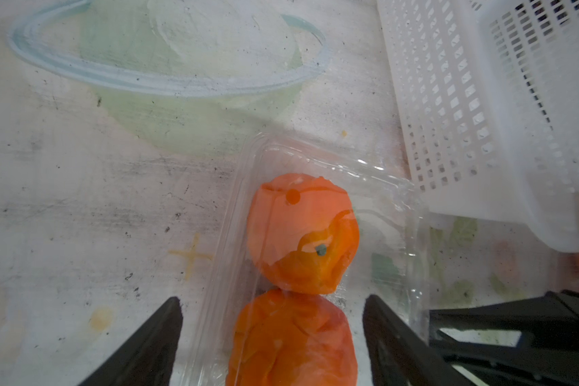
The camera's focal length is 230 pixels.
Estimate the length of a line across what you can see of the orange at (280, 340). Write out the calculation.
True size ≈ 6.9 cm
Endpoints: (233, 340), (351, 340)
Size in pixels = 351 - 233 = 118 px
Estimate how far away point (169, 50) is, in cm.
20.2
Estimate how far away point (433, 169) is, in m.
0.20
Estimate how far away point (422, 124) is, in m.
0.21
